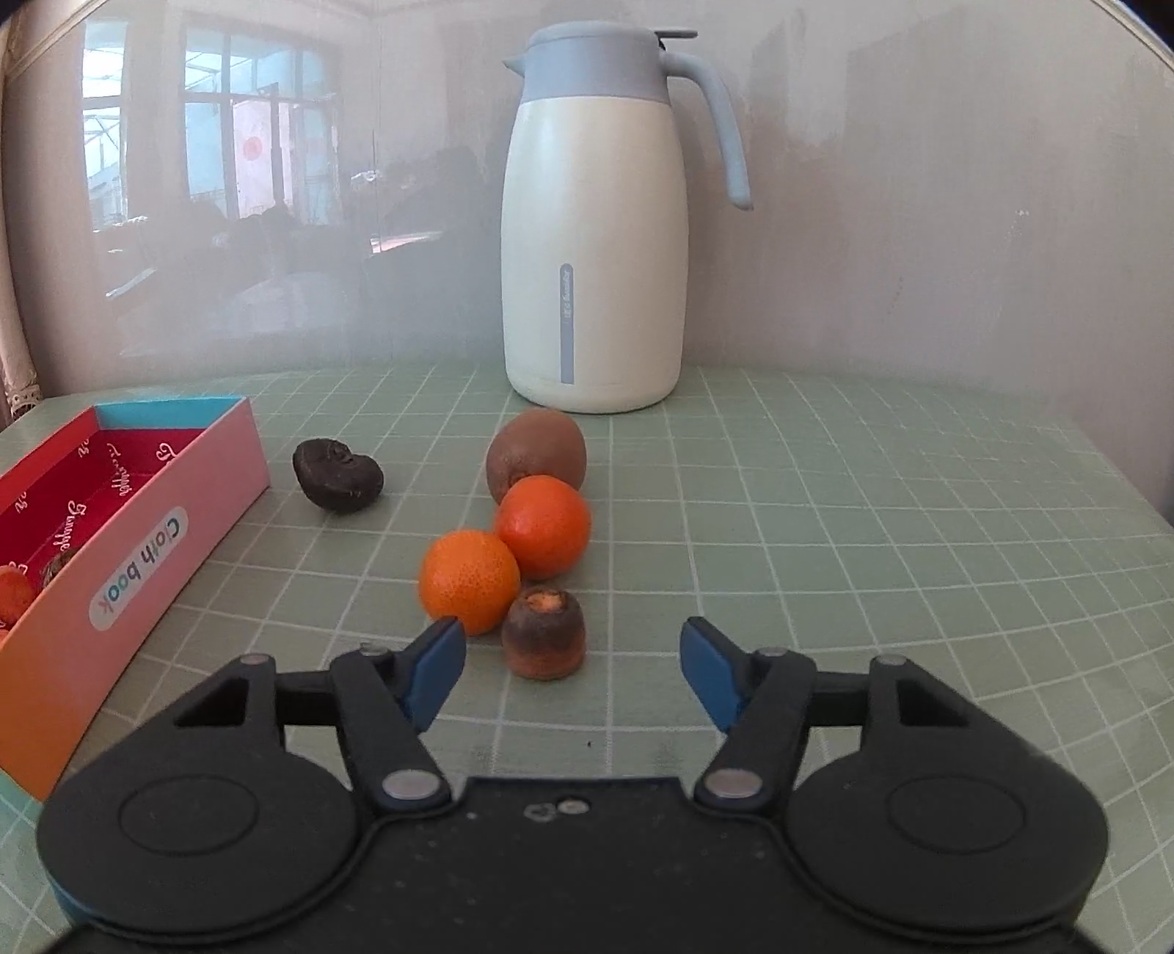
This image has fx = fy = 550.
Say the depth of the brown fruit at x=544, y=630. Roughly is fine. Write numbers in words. eighteen centimetres
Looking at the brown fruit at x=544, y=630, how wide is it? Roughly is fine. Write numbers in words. three centimetres
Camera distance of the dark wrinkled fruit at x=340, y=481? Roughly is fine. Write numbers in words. twenty-six centimetres
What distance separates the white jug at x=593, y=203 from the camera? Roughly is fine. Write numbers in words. twenty-nine centimetres
